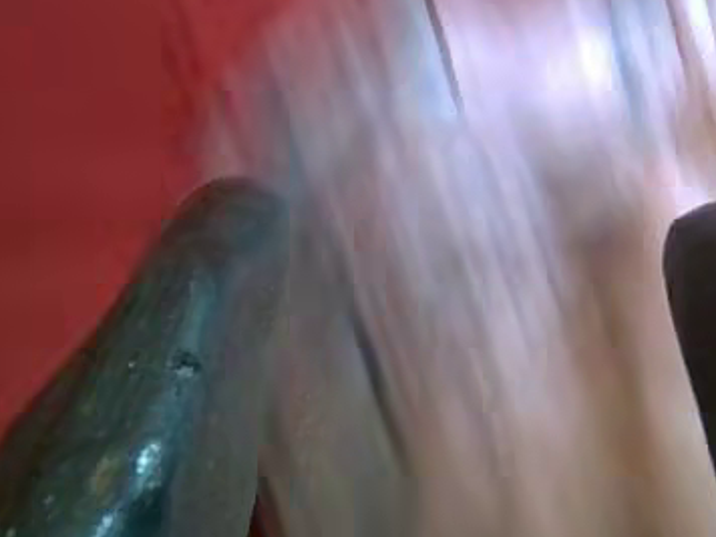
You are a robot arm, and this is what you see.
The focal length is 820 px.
(1) Guess how far the spot at pixel (141,39) is from the lens.
[a] 0.09 m
[b] 0.37 m
[c] 0.18 m
[d] 0.04 m
Solution: b
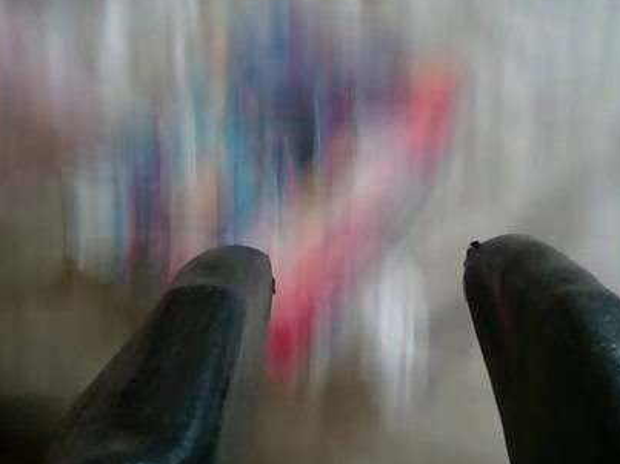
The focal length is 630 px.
(2) Guess how far the spot at pixel (614,380) is from the lens.
[a] 0.02 m
[b] 0.03 m
[c] 0.06 m
Solution: c
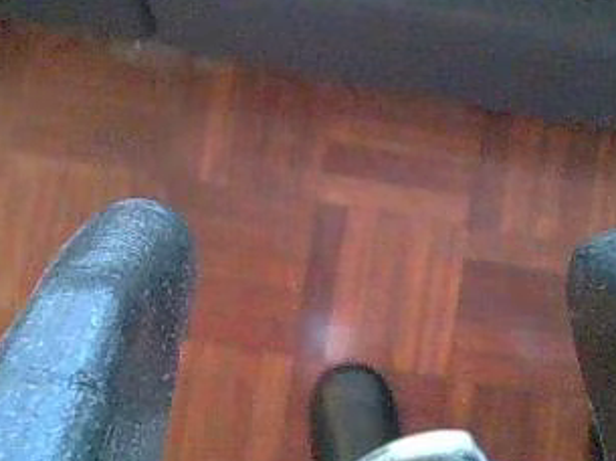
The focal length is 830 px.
(3) Guess how far the spot at pixel (340,96) is from the lens.
[a] 2.09 m
[b] 1.21 m
[c] 0.70 m
Solution: c
